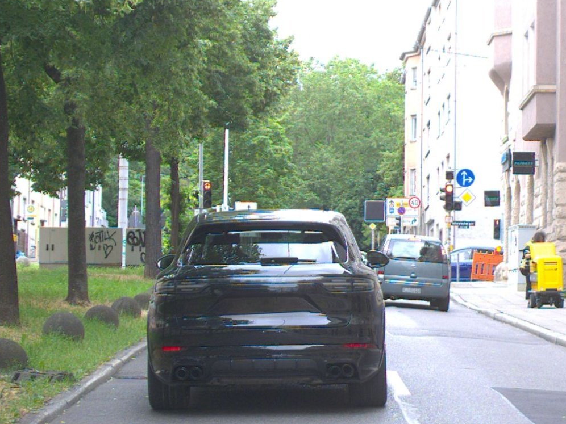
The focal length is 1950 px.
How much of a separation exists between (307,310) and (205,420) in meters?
1.30

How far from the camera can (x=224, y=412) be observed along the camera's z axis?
16110 mm

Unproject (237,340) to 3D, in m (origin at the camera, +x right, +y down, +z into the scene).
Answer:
(-0.35, 0.99, 15.06)

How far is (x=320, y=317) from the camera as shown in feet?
49.5

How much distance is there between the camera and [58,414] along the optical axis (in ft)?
50.3

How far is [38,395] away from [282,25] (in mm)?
34108

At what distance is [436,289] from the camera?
41.3m

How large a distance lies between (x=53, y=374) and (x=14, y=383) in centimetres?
47

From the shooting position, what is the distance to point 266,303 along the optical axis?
15.1 metres

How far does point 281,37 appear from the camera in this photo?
50.2 metres

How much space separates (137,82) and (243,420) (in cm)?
1262

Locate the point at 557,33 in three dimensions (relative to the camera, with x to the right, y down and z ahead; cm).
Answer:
(702, -455, 4967)

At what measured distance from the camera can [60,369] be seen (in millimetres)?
18163

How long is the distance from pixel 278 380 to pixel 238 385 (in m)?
0.33

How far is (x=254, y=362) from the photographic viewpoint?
15.1 metres

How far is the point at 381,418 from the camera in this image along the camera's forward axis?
15480 millimetres

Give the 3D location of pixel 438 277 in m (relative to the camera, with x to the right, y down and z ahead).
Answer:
(3.31, 1.38, 41.47)
